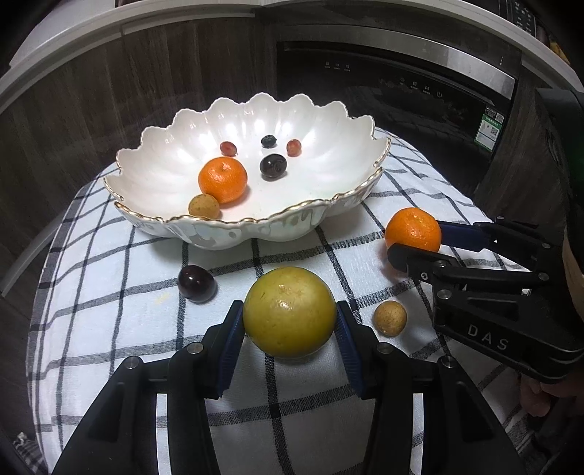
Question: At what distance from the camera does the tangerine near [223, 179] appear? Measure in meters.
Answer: Around 0.186 m.

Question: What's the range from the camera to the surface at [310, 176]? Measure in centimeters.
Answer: That's 23.8 cm.

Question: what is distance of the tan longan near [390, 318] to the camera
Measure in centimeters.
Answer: Roughly 12.4 cm.

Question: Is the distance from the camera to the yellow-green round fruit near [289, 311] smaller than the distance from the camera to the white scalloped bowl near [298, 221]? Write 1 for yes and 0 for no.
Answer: 1

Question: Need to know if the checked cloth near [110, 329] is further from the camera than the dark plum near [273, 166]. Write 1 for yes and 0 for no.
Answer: 0

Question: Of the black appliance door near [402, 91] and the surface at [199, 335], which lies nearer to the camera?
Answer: Pretty sure it's the surface at [199, 335].

